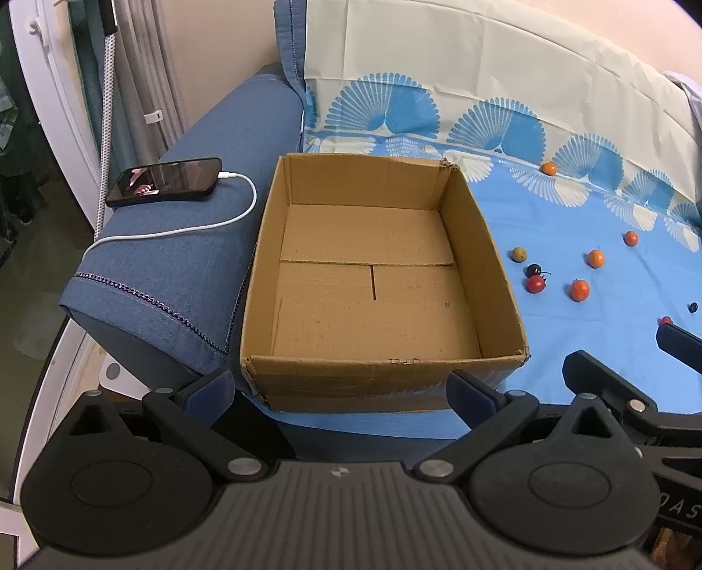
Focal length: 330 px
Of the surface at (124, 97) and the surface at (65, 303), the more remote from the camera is the surface at (124, 97).
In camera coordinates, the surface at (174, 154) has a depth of 41.3 cm.
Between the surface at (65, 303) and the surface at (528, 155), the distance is 94.6 cm.
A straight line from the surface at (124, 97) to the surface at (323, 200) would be 61.4 cm long.
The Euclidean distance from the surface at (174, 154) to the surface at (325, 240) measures 27.3 cm.
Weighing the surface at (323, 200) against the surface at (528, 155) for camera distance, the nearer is the surface at (323, 200).
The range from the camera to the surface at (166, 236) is 31.5 cm.
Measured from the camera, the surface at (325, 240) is 48.9 cm away.
